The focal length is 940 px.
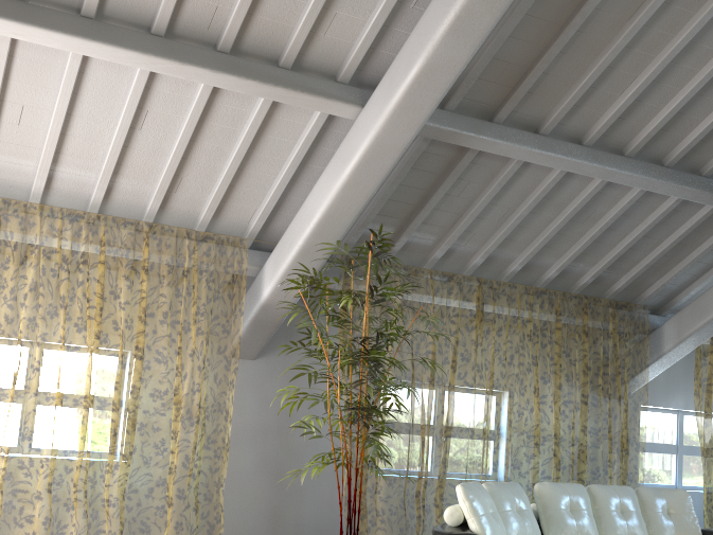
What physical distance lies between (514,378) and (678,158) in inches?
242

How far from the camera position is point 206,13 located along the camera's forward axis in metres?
5.99

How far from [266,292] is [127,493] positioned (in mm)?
5754

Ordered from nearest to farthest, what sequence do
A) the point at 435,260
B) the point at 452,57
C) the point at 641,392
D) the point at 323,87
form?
the point at 452,57 < the point at 323,87 < the point at 435,260 < the point at 641,392

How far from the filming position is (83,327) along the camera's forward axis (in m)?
13.6

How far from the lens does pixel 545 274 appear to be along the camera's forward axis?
9.04m

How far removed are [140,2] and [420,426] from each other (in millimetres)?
8474

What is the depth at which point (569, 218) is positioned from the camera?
27.0 feet

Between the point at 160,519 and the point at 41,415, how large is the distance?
2.26 m

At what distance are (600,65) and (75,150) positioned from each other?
3800mm

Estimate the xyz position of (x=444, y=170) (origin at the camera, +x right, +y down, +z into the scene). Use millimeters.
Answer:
(706, -779, 7556)

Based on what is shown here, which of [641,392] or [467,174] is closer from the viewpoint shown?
[467,174]

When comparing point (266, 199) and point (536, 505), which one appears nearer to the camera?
point (536, 505)

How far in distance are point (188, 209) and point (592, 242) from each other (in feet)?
12.2

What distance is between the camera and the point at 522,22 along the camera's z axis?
6377 mm

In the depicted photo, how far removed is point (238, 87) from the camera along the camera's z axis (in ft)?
20.3

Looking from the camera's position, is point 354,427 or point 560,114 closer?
point 560,114

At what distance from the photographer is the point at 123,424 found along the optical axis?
12.9 metres

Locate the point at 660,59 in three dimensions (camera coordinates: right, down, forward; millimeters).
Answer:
(2181, -1487, 6752)

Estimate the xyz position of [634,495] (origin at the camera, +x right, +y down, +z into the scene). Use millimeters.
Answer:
(2067, 1695, 6869)

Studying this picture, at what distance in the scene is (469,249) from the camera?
855 cm

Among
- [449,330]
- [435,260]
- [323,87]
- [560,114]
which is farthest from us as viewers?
[449,330]

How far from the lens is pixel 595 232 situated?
8456mm
